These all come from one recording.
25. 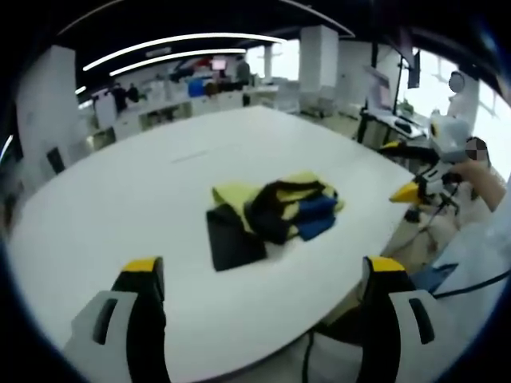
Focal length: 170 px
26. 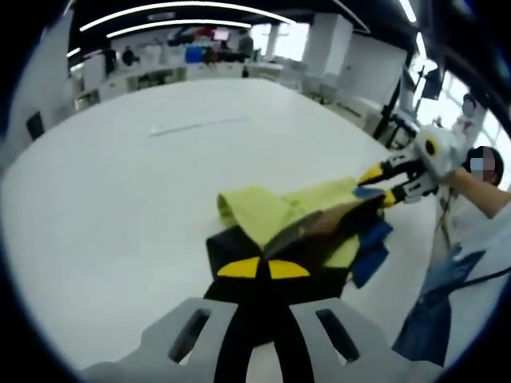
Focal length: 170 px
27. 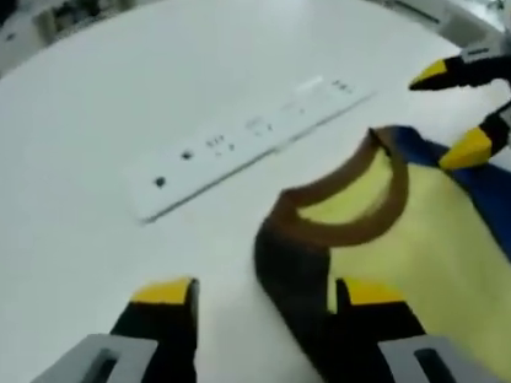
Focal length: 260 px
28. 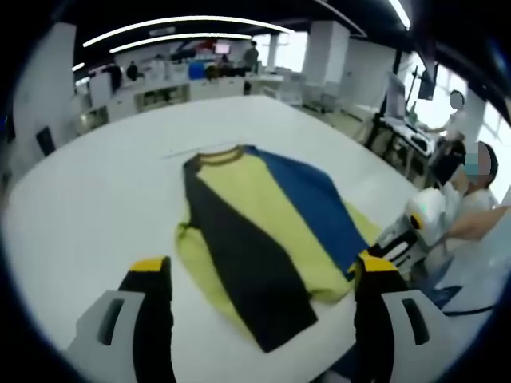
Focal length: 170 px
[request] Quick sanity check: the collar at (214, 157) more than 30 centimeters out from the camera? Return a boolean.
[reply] true
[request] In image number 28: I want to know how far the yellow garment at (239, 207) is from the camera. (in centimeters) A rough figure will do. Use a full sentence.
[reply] The photo places the yellow garment at (239, 207) at a depth of 31 centimeters.
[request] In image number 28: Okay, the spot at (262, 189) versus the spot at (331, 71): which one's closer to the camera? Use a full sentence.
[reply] In the comparison between the spot at (262, 189) and the spot at (331, 71), the closer to the camera is the spot at (262, 189).
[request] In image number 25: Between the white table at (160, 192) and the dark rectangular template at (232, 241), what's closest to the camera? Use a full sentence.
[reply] Between the white table at (160, 192) and the dark rectangular template at (232, 241), the one that comes first in depth is the dark rectangular template.
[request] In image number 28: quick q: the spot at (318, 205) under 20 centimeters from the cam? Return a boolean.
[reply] false
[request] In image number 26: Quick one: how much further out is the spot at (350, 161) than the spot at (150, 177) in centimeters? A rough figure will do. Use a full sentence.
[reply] The range offset of the spot at (350, 161) beyond the spot at (150, 177) is 15 centimeters.
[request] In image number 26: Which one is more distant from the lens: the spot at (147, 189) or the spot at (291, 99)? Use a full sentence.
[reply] When the spot at (147, 189) and the spot at (291, 99) are compared by camera distance, the farther is the spot at (291, 99).
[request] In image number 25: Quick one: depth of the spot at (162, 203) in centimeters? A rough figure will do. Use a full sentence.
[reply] The spot at (162, 203) has a depth from the camera of 36 centimeters.
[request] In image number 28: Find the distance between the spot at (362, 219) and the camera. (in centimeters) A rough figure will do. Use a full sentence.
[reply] The range from the camera to the spot at (362, 219) is 32 centimeters.
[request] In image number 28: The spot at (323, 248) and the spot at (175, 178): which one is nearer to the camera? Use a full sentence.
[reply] When the spot at (323, 248) and the spot at (175, 178) are compared by distance to the camera, the closer is the spot at (323, 248).
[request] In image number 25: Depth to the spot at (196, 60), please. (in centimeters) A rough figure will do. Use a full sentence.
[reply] Seen from the camera, the spot at (196, 60) lies at a depth of 439 centimeters.
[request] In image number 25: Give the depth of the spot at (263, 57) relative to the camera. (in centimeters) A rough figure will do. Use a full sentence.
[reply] In camera coordinates, the spot at (263, 57) has a depth of 499 centimeters.
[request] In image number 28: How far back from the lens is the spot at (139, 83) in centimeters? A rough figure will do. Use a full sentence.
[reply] Along the camera's viewing axis, the spot at (139, 83) is 174 centimeters out.
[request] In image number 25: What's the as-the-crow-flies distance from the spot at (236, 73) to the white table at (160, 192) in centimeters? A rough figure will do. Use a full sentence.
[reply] The real-world distance between the spot at (236, 73) and the white table at (160, 192) is approximately 480 centimeters.
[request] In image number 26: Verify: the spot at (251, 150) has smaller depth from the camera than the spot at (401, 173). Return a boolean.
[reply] false
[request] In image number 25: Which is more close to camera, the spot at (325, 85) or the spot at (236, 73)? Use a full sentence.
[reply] In the depth comparison of the spot at (325, 85) and the spot at (236, 73), the closer one is the spot at (325, 85).
